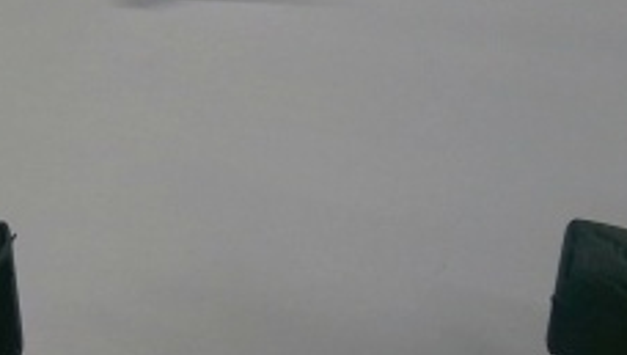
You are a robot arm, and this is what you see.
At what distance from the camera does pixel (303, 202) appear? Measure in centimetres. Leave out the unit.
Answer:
17.4
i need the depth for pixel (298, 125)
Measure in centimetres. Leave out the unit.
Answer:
19.6
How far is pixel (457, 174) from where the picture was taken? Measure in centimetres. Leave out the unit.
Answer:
17.9
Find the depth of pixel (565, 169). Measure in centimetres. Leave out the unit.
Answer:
17.8
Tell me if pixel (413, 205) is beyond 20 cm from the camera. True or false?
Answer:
false
